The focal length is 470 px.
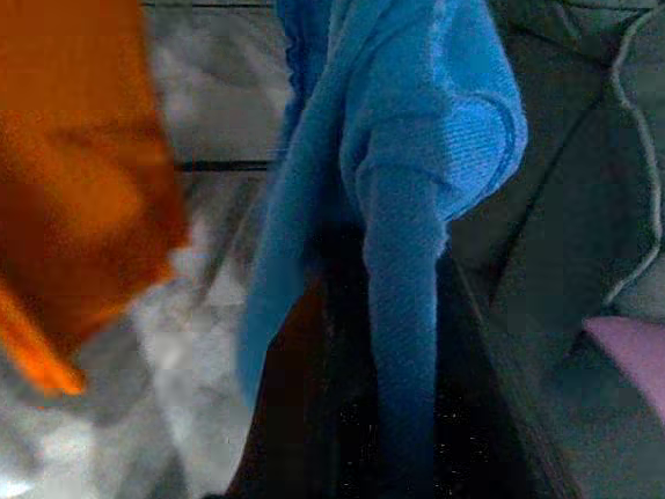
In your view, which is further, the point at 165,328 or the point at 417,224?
the point at 165,328

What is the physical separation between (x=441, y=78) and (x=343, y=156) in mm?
20

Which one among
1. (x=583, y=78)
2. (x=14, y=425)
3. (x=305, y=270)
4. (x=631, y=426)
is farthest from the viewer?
(x=14, y=425)

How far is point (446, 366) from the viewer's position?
61mm

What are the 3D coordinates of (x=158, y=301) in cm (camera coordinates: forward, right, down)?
(80.1, -29.5, 8.8)

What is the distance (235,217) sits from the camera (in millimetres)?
902

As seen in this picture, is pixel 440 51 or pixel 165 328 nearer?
pixel 440 51

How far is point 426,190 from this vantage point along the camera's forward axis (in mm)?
64

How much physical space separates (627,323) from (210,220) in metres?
0.71

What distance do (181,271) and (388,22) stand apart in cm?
80.9

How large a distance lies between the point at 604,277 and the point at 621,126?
131mm

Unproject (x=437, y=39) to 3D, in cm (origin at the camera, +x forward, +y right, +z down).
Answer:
(7.5, 1.7, -3.4)

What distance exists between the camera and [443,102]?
69 mm

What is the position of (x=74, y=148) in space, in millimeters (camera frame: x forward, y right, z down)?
(420, -231, -90)

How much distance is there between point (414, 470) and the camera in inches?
2.30

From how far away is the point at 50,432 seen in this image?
0.68m

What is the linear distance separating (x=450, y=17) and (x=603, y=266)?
40.8 cm

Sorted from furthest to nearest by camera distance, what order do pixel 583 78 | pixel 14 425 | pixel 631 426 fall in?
1. pixel 14 425
2. pixel 583 78
3. pixel 631 426

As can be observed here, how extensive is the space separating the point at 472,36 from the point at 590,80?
0.43 m

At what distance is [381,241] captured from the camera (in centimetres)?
6.3

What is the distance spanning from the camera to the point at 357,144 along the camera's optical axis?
74mm

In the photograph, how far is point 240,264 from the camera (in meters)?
0.85
